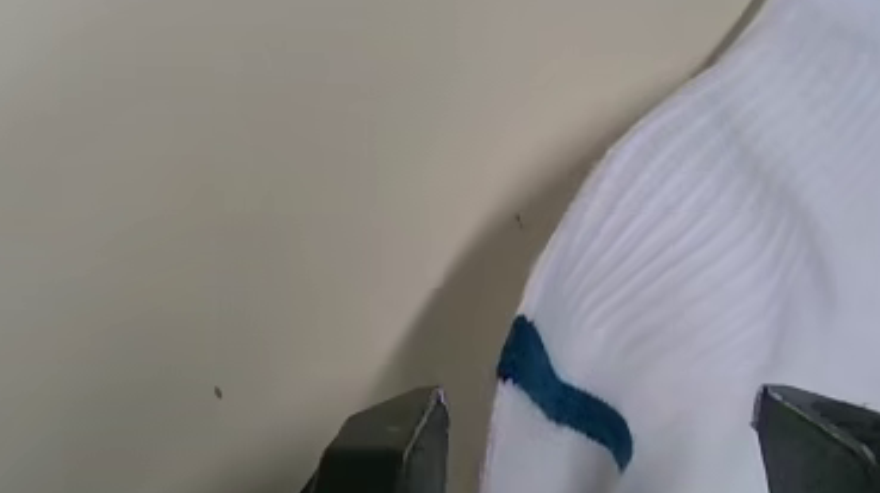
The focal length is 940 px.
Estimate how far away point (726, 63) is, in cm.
17.8
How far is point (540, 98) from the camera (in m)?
0.161
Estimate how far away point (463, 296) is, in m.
0.139
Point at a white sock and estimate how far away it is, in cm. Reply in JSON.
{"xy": [857, 206], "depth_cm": 17.7}
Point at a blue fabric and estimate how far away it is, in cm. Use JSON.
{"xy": [528, 367], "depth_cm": 11.5}
